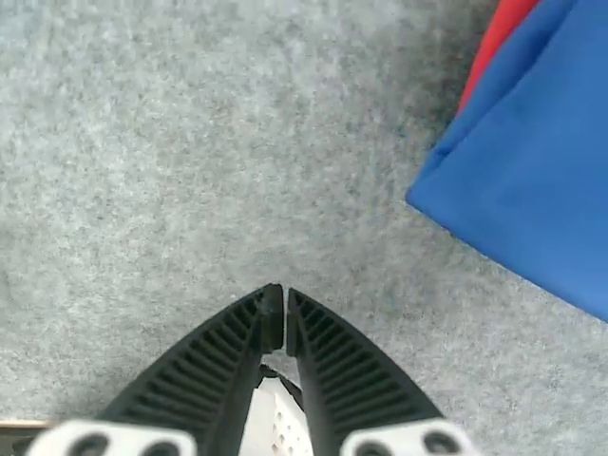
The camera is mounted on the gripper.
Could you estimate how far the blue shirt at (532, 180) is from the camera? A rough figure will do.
16 centimetres.

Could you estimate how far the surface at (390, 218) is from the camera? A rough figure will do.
23 centimetres.

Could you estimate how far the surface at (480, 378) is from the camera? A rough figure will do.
26 centimetres.

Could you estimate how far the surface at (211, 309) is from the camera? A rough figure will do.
24 centimetres.

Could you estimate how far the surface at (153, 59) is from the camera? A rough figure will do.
20 centimetres.

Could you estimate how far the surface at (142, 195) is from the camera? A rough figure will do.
22 centimetres.

